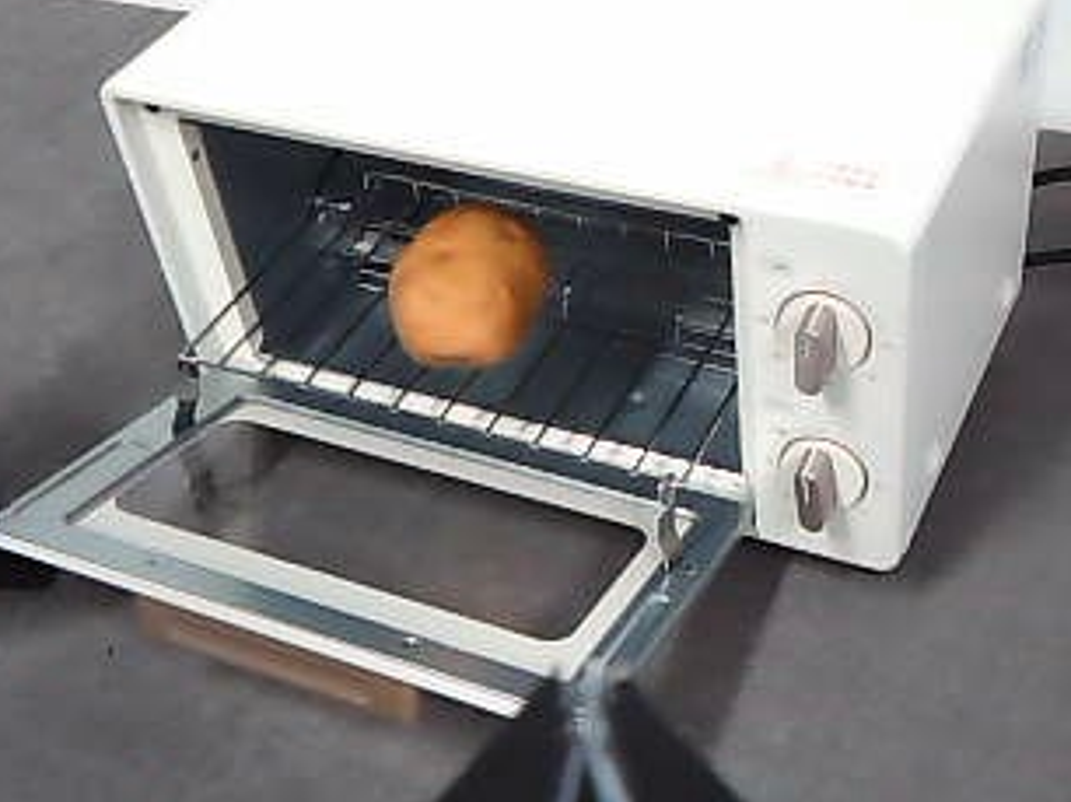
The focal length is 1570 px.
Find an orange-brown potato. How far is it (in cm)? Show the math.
Position in the image: (474, 271)
Edges: (469, 204), (469, 365)
Apparent size = 365 - 204 = 161 px
Physical size ≈ 7.1 cm
Distance = focal length * physical size / apparent size = 1570 * 7.1 / 161 = 69.2 cm
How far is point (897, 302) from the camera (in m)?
0.571
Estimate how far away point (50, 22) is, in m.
1.142
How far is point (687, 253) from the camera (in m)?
0.696
